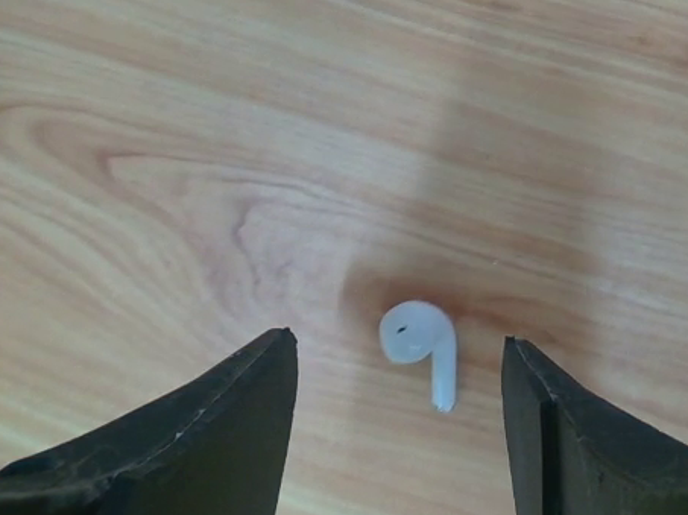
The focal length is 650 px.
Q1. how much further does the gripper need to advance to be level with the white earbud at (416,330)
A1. ~1 cm

